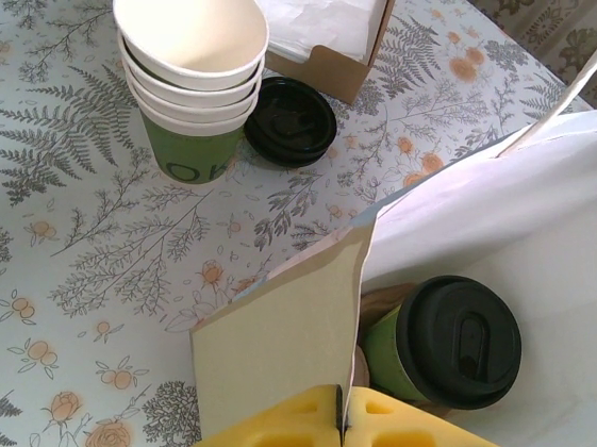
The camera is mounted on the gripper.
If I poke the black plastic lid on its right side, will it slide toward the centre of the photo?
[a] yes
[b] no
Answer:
[a]
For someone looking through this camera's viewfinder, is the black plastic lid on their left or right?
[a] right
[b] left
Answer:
[a]
